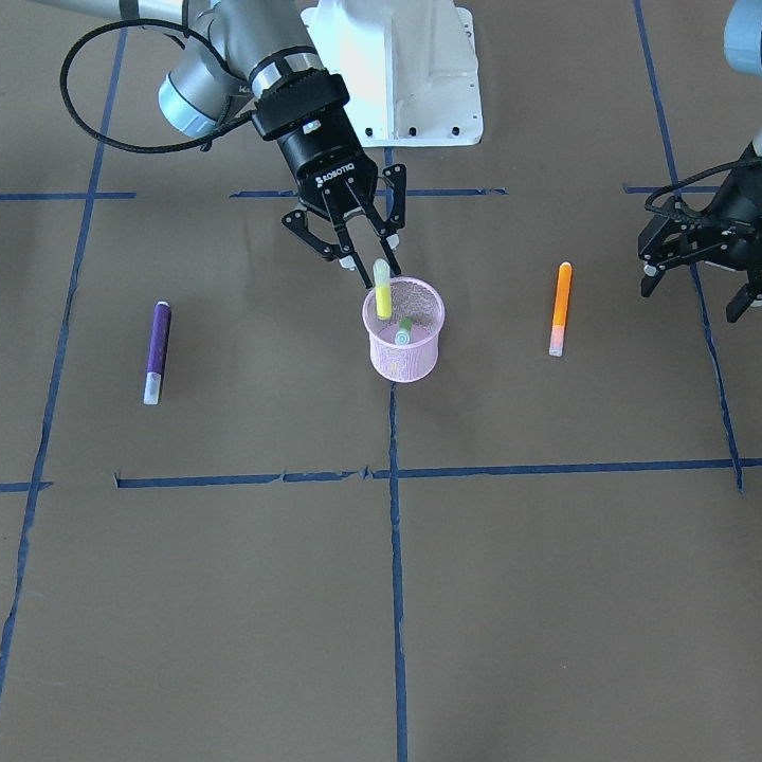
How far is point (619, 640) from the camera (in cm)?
77.3
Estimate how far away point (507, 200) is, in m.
1.003
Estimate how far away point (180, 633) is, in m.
0.753
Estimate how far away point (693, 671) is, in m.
0.760
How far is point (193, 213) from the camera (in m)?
0.971
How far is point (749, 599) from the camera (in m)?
0.791
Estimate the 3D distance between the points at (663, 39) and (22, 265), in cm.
97.4
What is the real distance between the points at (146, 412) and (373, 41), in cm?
55.1
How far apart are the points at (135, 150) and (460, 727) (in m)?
0.842
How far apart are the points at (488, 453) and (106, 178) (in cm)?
63.1
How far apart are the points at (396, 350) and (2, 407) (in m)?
0.462
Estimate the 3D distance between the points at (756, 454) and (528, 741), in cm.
41.8
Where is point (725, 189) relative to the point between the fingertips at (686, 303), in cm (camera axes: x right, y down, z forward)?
-0.3, -8.3, -10.9
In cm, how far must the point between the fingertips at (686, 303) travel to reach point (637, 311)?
20.6
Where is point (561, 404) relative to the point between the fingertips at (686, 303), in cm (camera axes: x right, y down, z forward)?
-9.9, 10.5, 15.5
